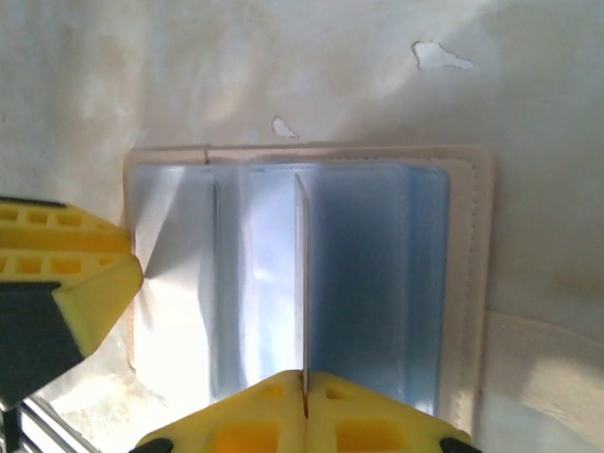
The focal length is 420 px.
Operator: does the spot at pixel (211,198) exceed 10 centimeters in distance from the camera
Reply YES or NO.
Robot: YES
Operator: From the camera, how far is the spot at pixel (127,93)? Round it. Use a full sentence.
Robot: The spot at pixel (127,93) appears at a camera distance of 19 centimeters.
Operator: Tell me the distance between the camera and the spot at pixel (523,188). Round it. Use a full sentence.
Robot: The spot at pixel (523,188) has a depth from the camera of 10 centimeters.
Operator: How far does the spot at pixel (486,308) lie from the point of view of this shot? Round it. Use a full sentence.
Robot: The estimated depth of the spot at pixel (486,308) from the camera is 11 centimeters.
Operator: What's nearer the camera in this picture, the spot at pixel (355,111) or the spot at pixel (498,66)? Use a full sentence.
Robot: Of the spot at pixel (498,66) and the spot at pixel (355,111), the one nearer the lens is the spot at pixel (498,66).
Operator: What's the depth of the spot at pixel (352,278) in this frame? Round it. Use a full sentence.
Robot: From the look of it, the spot at pixel (352,278) is 12 centimeters from the camera.
